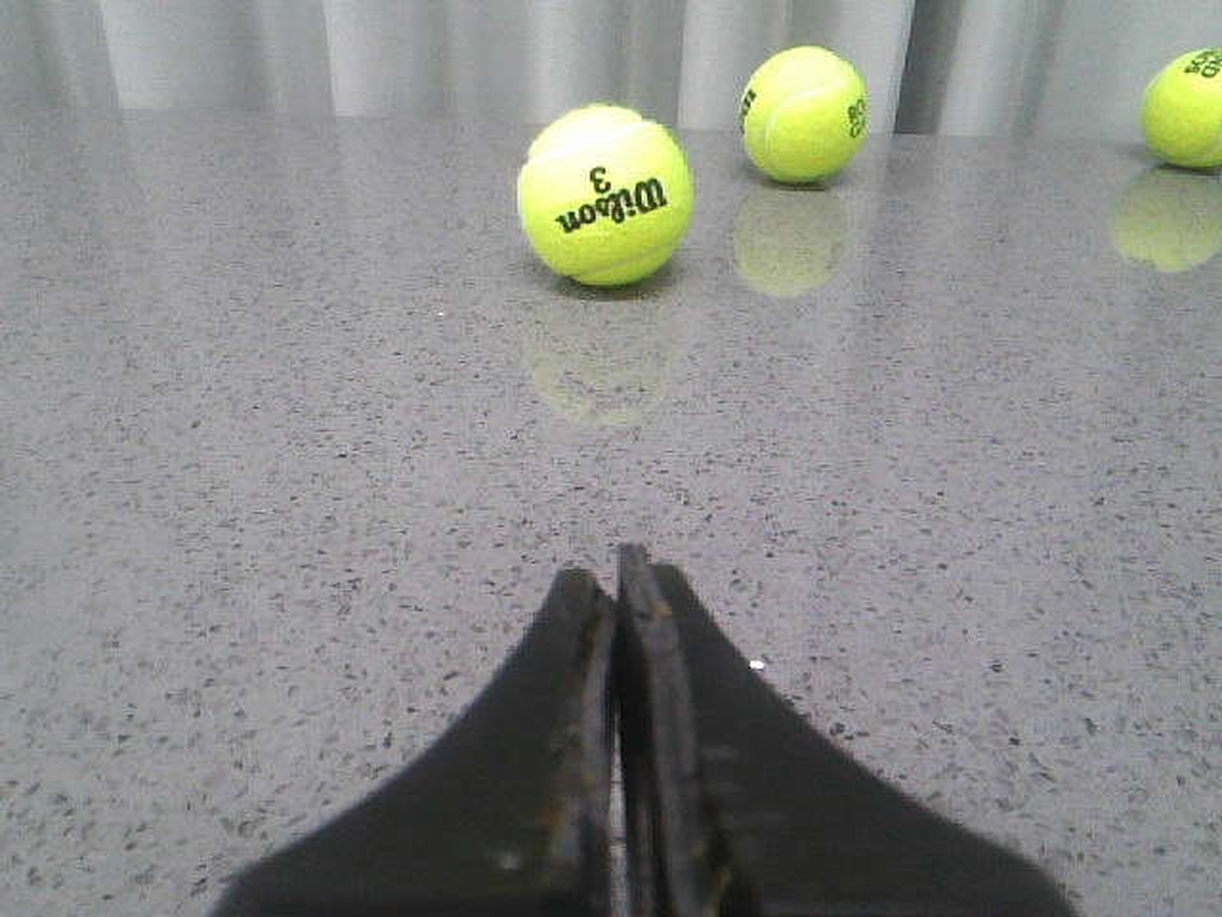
camera-to-Wilson ball at (606, 191) distance	343mm
the Wilson ball at (606, 191) measured width	68mm
